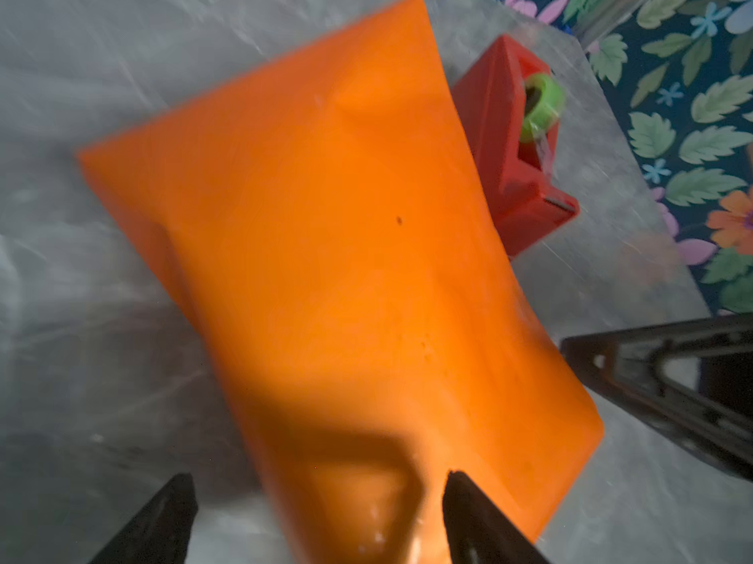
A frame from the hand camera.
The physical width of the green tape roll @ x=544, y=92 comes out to 0.03 meters.
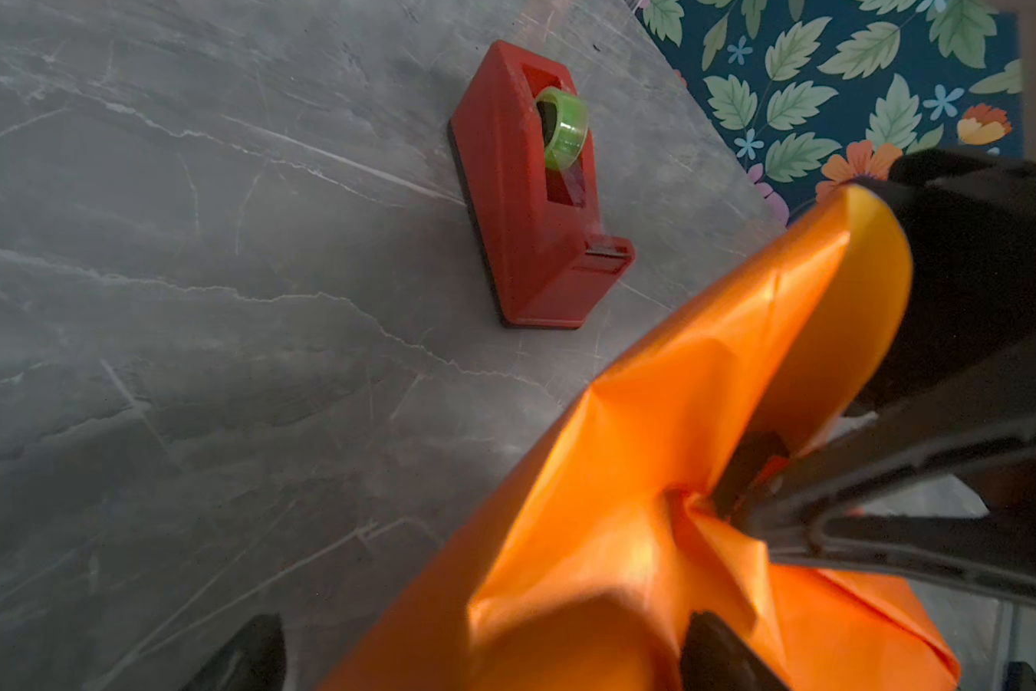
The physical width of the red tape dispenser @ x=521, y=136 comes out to 0.08 meters.
